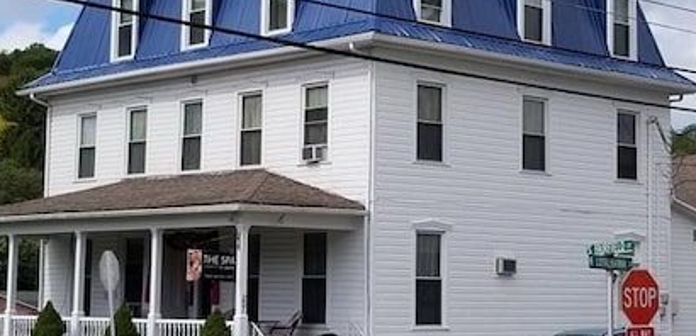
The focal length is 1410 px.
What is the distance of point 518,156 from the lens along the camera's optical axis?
29.9m

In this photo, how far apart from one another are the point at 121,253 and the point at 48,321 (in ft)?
18.7

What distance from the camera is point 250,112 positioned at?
98.4 ft

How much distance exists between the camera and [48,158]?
3562 centimetres

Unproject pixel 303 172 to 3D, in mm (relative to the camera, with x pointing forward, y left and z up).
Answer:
(28633, 914, -86)

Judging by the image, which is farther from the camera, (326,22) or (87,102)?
(87,102)

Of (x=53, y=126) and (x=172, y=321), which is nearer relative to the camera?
(x=172, y=321)

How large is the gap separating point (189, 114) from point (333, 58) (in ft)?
15.3

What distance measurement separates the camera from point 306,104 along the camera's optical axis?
2872 cm

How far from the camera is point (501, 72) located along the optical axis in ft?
96.6

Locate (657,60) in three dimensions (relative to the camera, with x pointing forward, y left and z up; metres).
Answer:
(33.23, -7.35, 2.56)

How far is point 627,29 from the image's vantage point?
107ft

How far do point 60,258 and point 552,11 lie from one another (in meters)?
13.2

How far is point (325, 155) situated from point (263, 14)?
3569 mm

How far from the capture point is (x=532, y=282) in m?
30.0

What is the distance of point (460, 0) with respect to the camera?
29.2 m

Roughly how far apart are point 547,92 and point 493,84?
5.40ft

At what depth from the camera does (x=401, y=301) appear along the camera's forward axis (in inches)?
1085

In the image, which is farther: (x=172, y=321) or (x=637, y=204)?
(x=637, y=204)

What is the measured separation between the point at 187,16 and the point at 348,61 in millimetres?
5390

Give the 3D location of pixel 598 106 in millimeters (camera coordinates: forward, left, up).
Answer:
(31549, -5632, 1394)
